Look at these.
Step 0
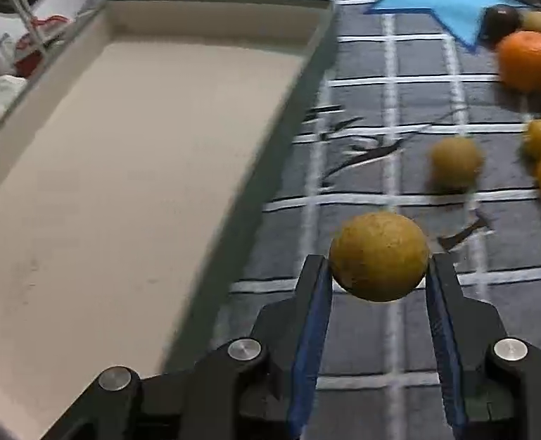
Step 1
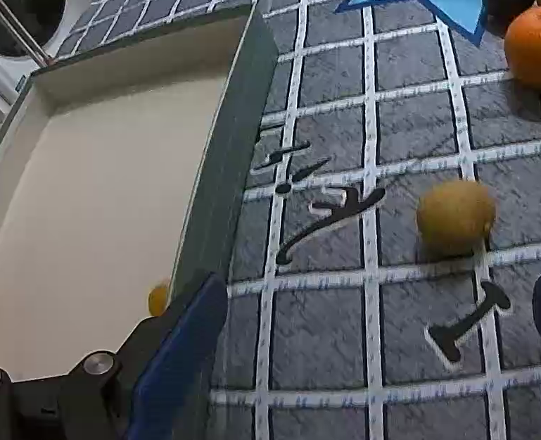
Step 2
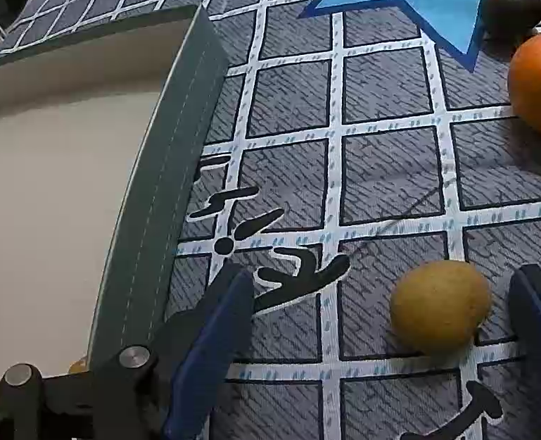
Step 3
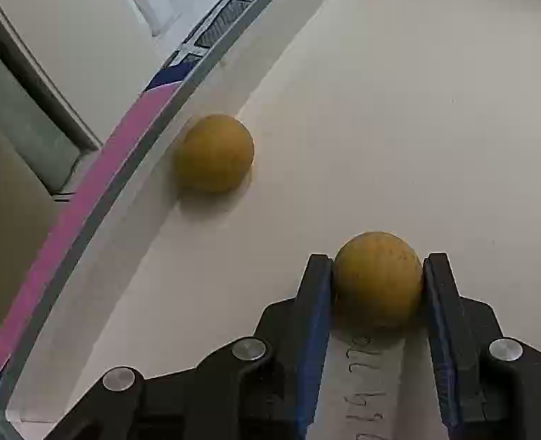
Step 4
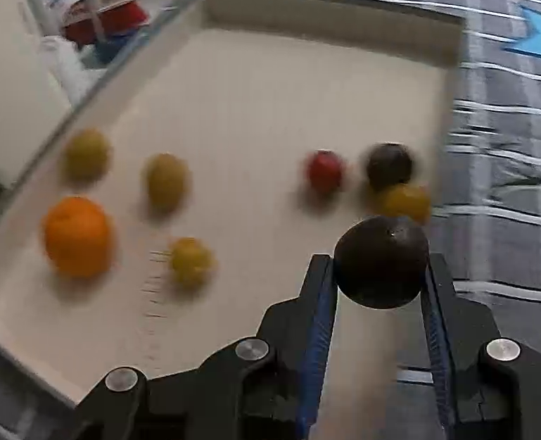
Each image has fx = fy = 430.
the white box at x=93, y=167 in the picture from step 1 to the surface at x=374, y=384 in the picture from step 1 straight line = 201 millimeters
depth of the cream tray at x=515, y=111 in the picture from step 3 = 145 millimeters
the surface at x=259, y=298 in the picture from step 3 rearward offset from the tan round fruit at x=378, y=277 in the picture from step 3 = 32 millimeters
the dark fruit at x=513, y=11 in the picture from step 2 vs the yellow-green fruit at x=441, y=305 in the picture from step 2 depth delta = 34 millimeters
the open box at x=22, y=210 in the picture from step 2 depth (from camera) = 199 millimeters
